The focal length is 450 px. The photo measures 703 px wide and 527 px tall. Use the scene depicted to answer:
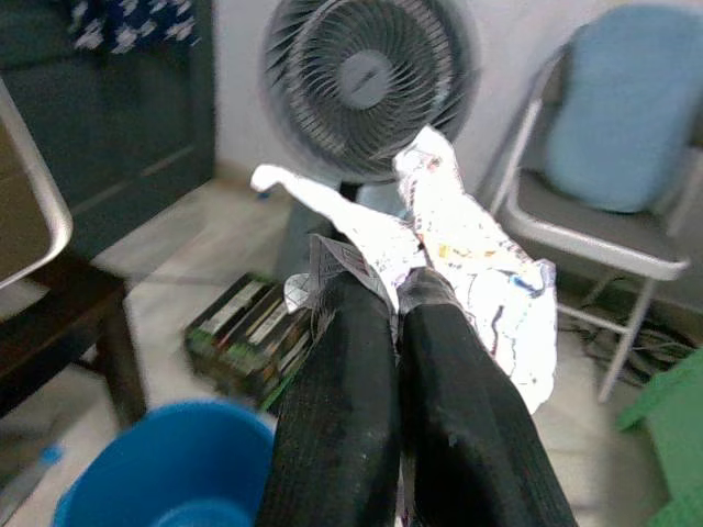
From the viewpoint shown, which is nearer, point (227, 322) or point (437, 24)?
point (437, 24)

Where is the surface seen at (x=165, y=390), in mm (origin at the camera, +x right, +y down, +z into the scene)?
(-380, 266, 897)

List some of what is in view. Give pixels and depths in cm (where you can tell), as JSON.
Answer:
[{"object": "crumpled white wrapper", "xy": [461, 247], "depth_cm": 11.8}, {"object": "blue bucket", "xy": [165, 466]}, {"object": "grey standing fan", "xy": [368, 76], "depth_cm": 52.1}]

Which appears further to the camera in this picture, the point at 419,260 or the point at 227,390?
the point at 227,390

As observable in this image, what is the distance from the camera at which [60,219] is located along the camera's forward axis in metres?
0.428

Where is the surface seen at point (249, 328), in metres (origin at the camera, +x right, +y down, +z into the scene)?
(-0.200, 0.136, 0.872)

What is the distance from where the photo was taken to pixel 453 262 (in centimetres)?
11.3

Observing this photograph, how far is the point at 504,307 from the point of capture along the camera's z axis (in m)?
0.114

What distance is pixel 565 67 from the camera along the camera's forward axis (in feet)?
3.392

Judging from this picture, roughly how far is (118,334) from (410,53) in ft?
1.703

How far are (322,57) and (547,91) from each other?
29.41 inches

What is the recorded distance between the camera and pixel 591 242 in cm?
89.3

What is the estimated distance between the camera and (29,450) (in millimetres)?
783

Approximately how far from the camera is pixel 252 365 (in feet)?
2.686

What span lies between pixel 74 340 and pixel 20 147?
23.0 centimetres

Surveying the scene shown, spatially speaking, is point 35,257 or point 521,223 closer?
point 35,257

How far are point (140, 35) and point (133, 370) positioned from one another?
704mm

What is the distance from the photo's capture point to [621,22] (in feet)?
3.183
